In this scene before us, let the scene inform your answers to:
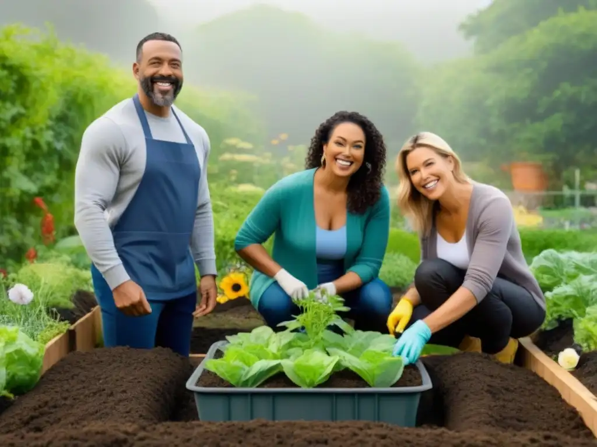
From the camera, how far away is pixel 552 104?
5508 millimetres

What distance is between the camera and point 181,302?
2686 millimetres

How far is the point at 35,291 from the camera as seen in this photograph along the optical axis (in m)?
3.40

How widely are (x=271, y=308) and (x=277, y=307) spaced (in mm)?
30

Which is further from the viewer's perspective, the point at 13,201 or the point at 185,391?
the point at 13,201

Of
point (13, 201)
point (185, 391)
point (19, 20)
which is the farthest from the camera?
point (19, 20)

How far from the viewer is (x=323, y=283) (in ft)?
8.98

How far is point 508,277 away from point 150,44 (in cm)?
166

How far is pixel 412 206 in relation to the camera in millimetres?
2709

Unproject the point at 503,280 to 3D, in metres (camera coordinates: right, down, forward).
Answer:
(0.80, 0.22, 2.66)

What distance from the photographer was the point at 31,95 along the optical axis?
4426mm

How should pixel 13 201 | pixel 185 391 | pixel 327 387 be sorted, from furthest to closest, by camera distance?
pixel 13 201 → pixel 185 391 → pixel 327 387

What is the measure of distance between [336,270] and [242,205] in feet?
8.35

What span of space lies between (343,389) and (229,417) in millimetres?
340

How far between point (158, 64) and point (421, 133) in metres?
1.04

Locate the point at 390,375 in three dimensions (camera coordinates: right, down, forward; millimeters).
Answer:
(269, 443, 1974)

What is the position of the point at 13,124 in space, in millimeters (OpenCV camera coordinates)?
(-1812, -632, 4316)

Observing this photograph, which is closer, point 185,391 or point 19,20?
point 185,391

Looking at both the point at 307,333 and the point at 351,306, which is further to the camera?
the point at 351,306

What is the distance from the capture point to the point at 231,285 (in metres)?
3.96

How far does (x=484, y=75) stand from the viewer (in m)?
5.70

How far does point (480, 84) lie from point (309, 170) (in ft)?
11.1

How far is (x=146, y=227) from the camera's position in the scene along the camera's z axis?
2525 mm
